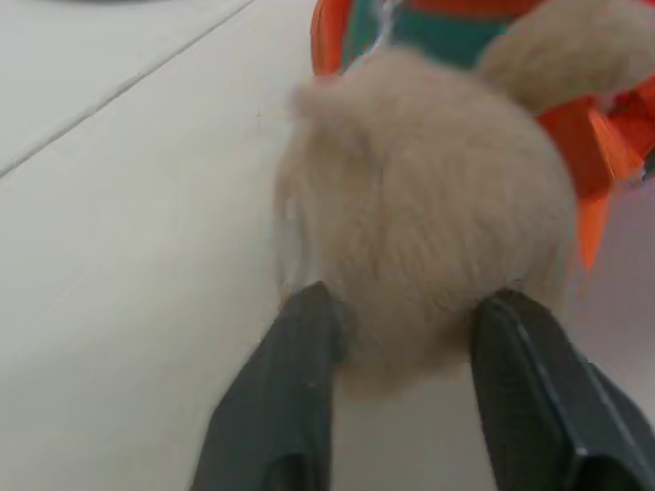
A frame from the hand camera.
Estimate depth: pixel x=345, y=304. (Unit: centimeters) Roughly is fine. Roughly 9 cm
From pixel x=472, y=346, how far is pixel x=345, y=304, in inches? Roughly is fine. Roughly 1 in
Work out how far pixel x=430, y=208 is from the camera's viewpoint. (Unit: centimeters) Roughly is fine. Roughly 9 cm
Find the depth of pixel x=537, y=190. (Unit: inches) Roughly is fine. Roughly 3 in
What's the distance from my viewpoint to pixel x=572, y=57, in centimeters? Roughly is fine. Roughly 10 cm
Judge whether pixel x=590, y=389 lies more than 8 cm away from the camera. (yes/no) No
